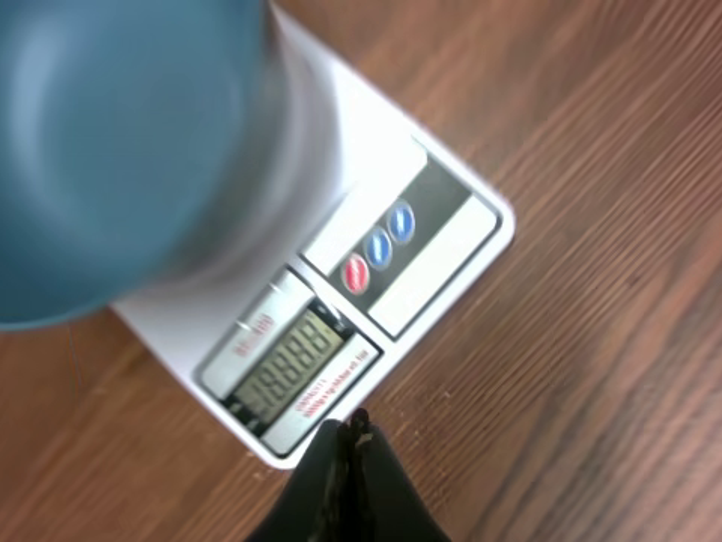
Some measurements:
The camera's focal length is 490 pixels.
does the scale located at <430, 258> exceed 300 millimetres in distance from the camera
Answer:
No
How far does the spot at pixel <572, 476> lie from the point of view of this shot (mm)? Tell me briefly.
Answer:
About 202 millimetres from the camera.
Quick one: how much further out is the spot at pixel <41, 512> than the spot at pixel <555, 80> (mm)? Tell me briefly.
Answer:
51 millimetres behind.
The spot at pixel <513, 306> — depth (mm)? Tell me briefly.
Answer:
209 millimetres.
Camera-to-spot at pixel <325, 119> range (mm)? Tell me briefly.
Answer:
Roughly 206 millimetres from the viewpoint.
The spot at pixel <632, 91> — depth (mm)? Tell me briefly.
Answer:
The depth is 201 millimetres.
